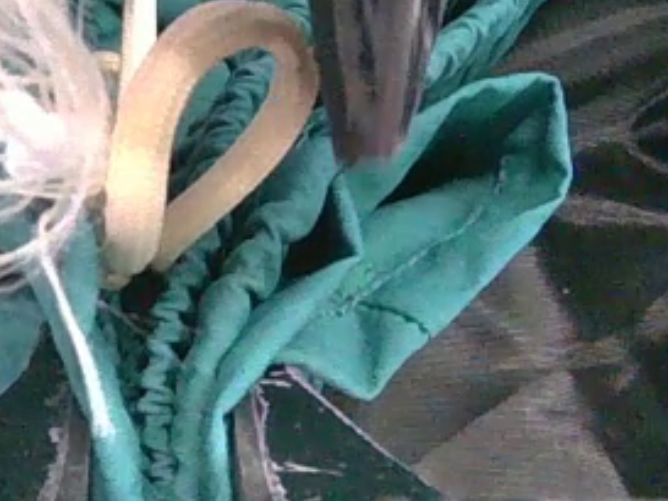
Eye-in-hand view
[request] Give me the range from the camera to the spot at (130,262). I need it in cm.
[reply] approx. 10.0 cm
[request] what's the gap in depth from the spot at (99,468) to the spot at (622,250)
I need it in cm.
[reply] approx. 14.7 cm
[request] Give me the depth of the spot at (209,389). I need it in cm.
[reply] approx. 10.0 cm
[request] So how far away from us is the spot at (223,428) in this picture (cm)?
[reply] approx. 9.2 cm
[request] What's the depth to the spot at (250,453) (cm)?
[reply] approx. 8.6 cm
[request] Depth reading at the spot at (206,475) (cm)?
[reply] approx. 8.3 cm
